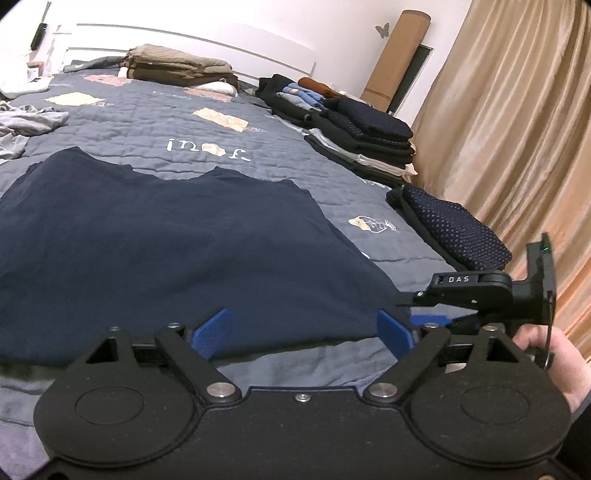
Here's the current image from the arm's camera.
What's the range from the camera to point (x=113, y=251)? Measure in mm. Approx. 201 millimeters.
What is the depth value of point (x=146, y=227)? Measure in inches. Approx. 9.3 inches.
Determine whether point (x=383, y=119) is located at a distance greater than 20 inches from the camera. Yes.
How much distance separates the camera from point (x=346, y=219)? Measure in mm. Approx. 542 millimeters.
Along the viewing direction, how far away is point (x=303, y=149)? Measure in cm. Approx. 90.7 centimeters.
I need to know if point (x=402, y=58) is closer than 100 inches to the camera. Yes.
